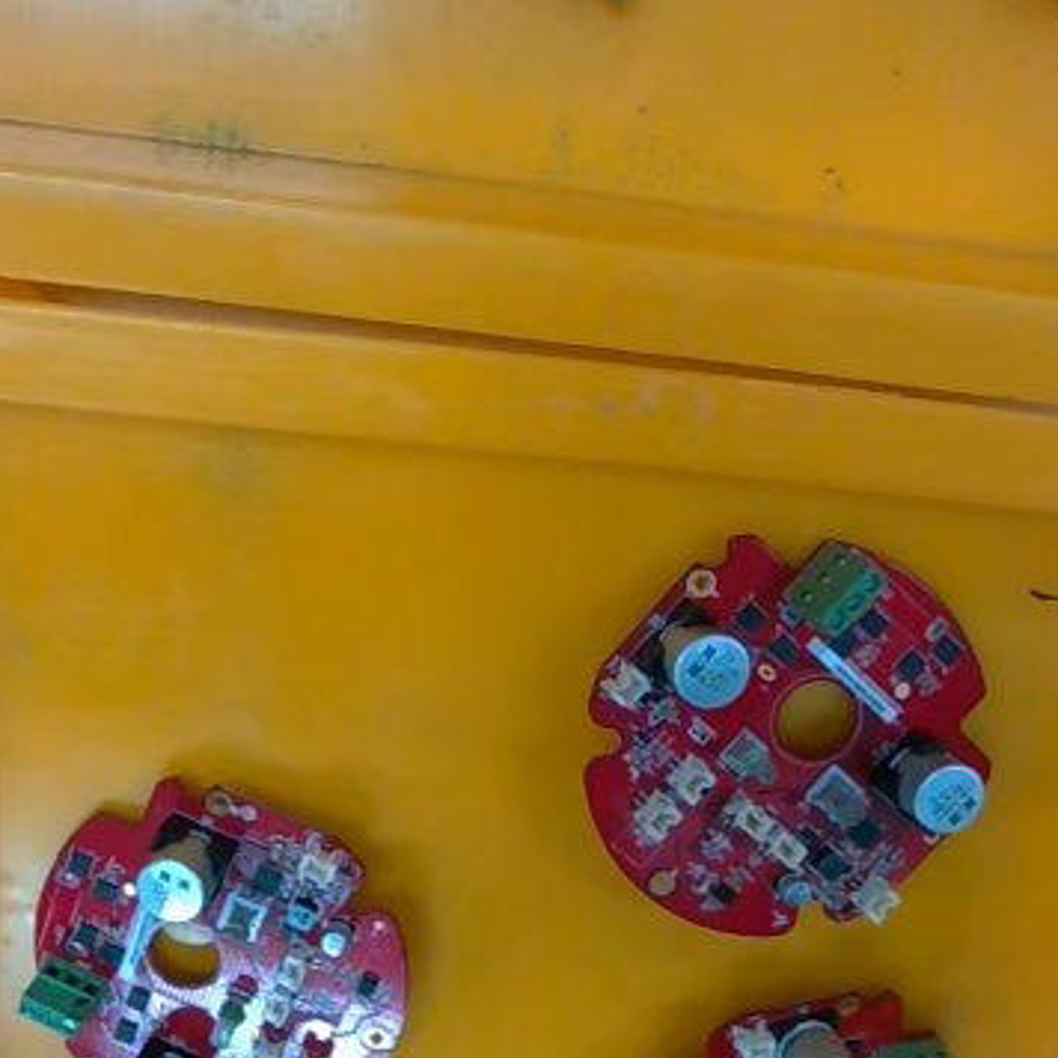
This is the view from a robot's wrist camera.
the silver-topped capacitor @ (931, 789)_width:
2.1 centimeters
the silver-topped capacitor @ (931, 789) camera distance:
24.8 centimeters
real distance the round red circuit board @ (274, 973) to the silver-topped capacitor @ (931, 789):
15.5 centimeters
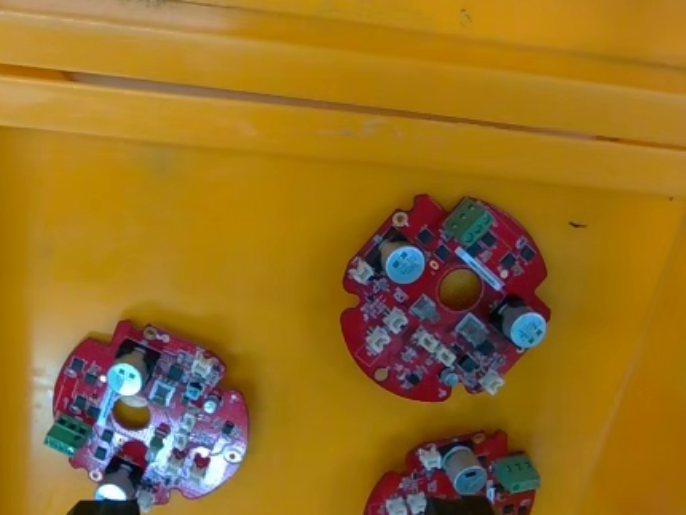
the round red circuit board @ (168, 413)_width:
9.2 centimeters
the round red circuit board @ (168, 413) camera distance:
28.3 centimeters
